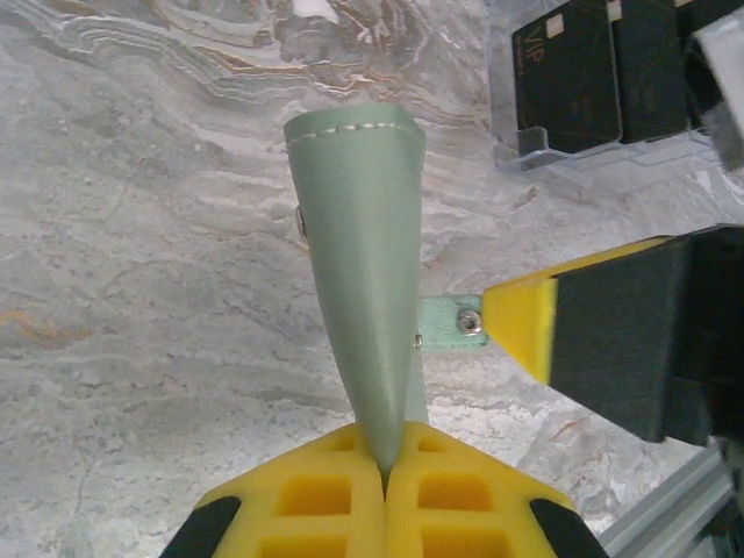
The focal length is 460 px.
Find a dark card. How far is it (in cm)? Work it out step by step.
Pixel: (564, 58)
Edges: (515, 82), (614, 73)
Span in pixels = sqrt((614 - 515)**2 + (82 - 73)**2) = 99 px
Actual span ~ 5.4 cm
Depth = focal length * actual span / span in pixels = 460 * 5.4 / 99 = 25.1 cm
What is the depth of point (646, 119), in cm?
22.5
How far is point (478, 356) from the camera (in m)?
0.22
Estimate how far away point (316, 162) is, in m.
0.07
